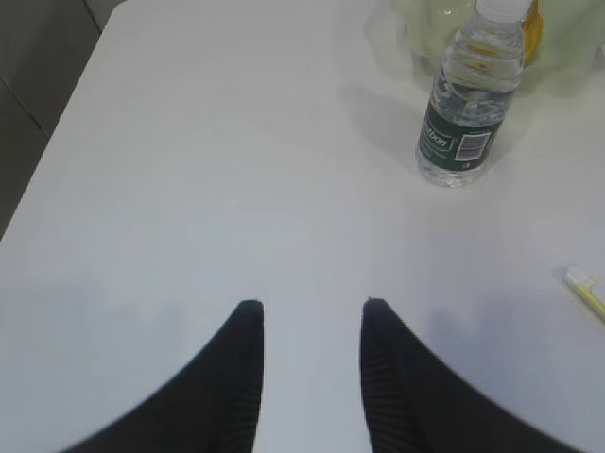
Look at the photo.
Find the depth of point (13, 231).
approx. 40.7 cm
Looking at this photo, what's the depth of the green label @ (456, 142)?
approx. 36.0 cm
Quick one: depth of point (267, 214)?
approx. 40.4 cm
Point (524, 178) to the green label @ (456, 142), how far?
approx. 9.7 cm
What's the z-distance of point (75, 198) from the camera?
approx. 42.3 cm
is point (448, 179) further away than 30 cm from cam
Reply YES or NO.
YES
